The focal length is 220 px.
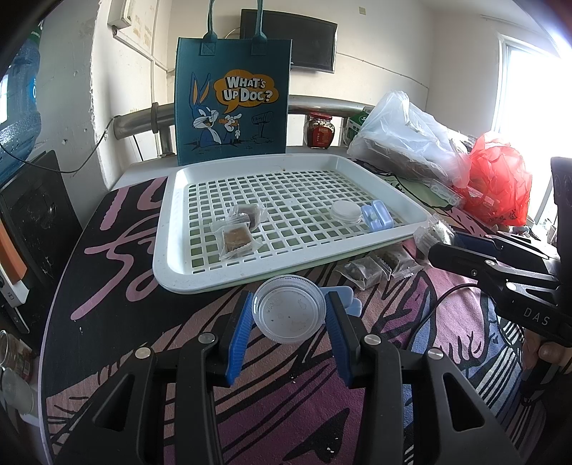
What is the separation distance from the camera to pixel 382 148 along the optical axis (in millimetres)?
446

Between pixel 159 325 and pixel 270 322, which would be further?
pixel 159 325

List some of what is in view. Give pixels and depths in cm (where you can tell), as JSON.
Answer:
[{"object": "white perforated tray", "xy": [168, 229], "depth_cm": 18.2}, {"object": "clear round plastic container", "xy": [290, 309]}, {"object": "blue tote bag", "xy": [232, 100], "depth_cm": 40.1}, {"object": "blue clip case", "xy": [377, 215], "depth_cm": 23.2}]

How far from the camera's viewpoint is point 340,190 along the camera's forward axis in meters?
0.33

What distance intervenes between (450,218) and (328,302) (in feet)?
1.16

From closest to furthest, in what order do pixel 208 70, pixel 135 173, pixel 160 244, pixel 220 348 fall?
pixel 220 348 < pixel 160 244 < pixel 208 70 < pixel 135 173

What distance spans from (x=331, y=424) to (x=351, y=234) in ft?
0.62

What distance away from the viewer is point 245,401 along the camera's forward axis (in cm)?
11.0

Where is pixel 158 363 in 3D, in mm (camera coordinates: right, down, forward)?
(-49, 47, 63)

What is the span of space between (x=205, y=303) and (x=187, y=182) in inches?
8.78

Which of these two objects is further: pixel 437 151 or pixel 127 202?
pixel 437 151

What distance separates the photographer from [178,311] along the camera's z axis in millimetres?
158

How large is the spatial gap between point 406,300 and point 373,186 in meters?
0.21

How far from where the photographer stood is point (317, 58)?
1220 mm

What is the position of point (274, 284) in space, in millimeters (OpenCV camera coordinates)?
(-8, 26, 129)

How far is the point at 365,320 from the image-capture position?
6.52 inches

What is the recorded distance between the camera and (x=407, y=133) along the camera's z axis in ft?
1.37

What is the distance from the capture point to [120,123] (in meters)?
0.36
